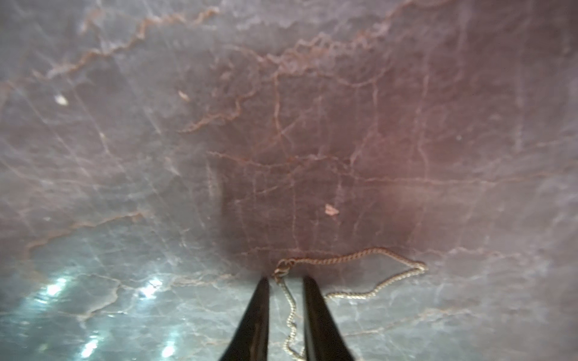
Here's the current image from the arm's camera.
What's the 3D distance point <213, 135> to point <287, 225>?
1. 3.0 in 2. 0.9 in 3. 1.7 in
3
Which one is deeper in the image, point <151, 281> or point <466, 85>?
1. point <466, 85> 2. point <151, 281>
2
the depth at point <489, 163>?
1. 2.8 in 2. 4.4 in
1
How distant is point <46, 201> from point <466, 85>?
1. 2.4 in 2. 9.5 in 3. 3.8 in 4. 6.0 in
4
